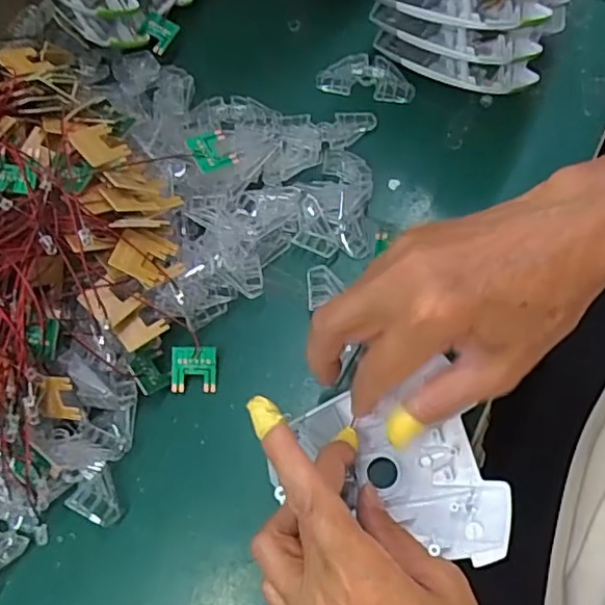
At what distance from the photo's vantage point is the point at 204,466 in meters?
0.338

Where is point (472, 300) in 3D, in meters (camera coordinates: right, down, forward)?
(0.067, -0.001, 0.244)

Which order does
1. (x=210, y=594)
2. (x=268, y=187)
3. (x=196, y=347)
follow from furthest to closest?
(x=268, y=187) → (x=196, y=347) → (x=210, y=594)

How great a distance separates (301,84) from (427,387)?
253 millimetres

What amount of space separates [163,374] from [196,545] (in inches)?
3.68

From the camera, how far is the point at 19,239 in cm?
30.3

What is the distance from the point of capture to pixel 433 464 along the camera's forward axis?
0.317m

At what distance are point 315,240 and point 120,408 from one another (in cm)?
14.8

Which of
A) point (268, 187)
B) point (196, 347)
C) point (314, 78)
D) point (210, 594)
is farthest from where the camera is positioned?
point (314, 78)

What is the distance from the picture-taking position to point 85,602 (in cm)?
31.6

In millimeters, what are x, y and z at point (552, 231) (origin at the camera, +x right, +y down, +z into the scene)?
(104, -30, 258)

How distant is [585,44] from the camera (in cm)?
41.7

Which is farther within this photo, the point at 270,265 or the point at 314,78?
the point at 314,78

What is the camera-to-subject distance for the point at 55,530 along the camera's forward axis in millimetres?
331

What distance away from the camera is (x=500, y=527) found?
0.958 feet

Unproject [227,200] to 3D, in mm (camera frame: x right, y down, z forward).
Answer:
(-46, -63, 379)

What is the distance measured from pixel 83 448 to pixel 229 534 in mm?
88

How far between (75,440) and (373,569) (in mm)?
177

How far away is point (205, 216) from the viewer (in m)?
0.368

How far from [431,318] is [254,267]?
0.477ft

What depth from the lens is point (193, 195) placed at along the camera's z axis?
38.2 cm

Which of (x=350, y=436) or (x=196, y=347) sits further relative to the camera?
(x=196, y=347)
